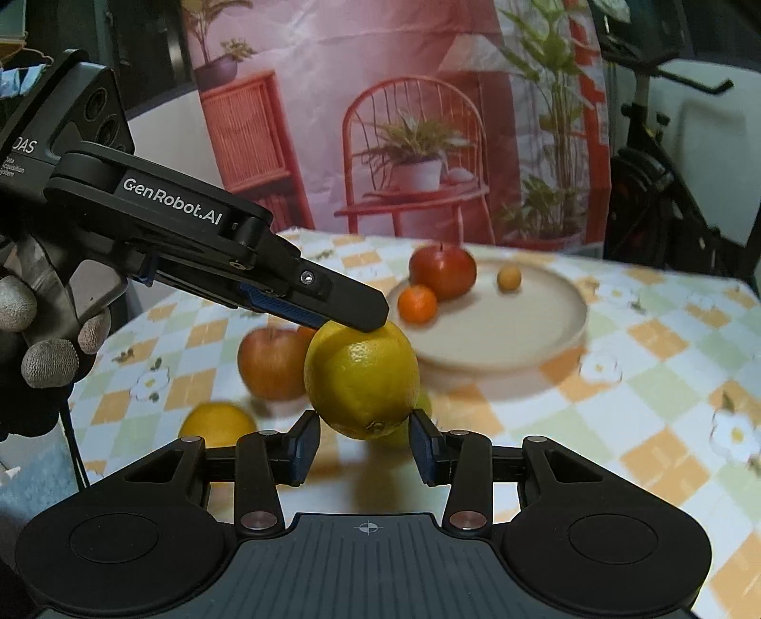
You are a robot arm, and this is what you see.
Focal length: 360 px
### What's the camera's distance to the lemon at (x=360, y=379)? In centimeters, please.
About 12.9 cm.

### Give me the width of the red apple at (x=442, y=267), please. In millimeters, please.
Approximately 69 mm.

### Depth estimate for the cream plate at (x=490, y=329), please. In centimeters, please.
It's about 31.6 cm away.

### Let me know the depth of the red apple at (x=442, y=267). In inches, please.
About 13.2 in.

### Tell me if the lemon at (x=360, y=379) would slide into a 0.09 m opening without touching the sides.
yes

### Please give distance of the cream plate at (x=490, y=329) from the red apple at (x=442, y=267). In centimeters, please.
Straight line: 7.5 cm.

